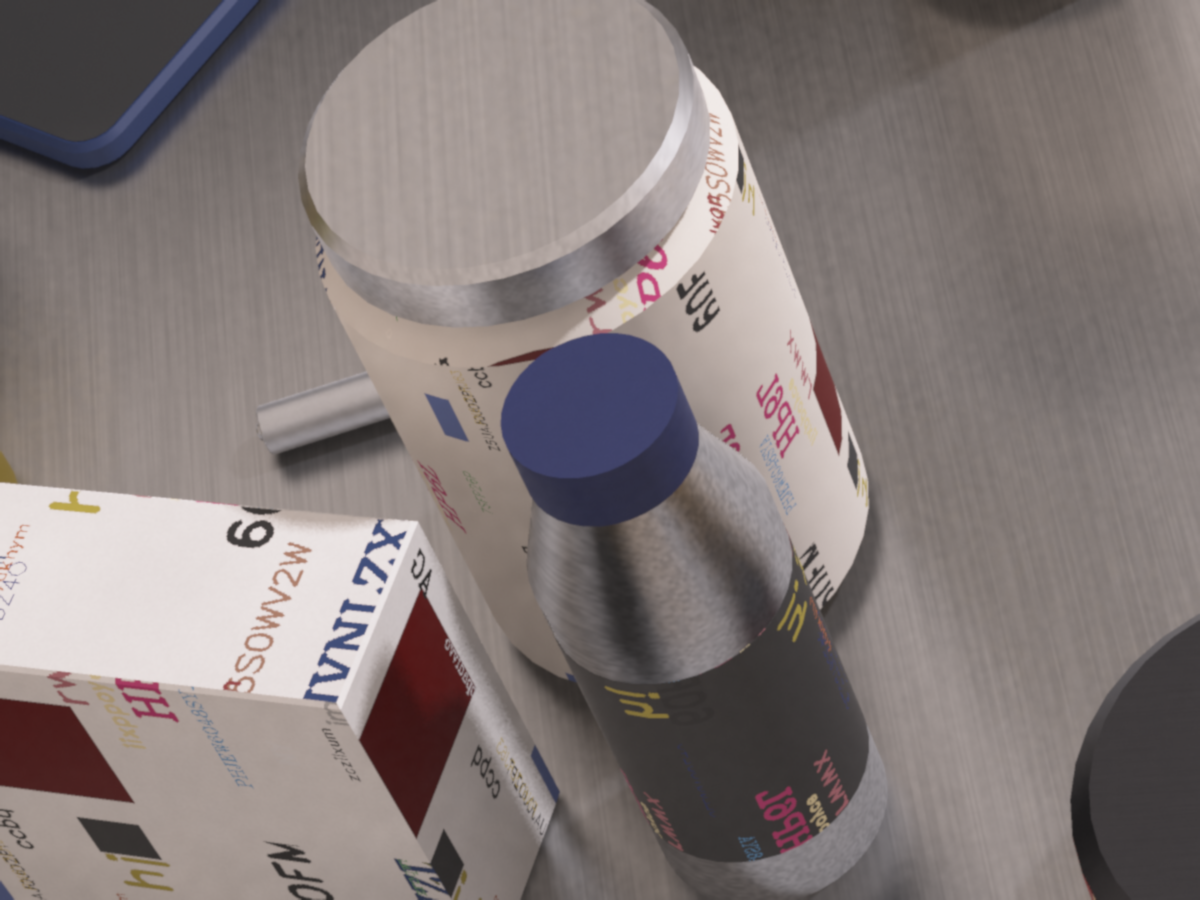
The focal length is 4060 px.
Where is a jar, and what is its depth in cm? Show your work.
Pixel: (553, 234)
Opposite edges: (381, 399), (781, 246)
Size in the image = sqrt((781 - 381)^2 + (399 - 246)^2) = 428 px
Actual size ≈ 7.6 cm
Depth = focal length * actual size / size in the image = 4060 * 7.6 / 428 = 72.1 cm
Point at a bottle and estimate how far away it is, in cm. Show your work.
Pixel: (690, 626)
Opposite edges: (570, 668), (802, 569)
Size in the image = sqrt((802 - 570)^2 + (668 - 569)^2) = 252 px
Actual size ≈ 4.3 cm
Depth = focal length * actual size / size in the image = 4060 * 4.3 / 252 = 69.3 cm
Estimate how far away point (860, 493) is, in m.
0.769
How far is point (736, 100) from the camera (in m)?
0.860
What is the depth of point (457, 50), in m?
0.711
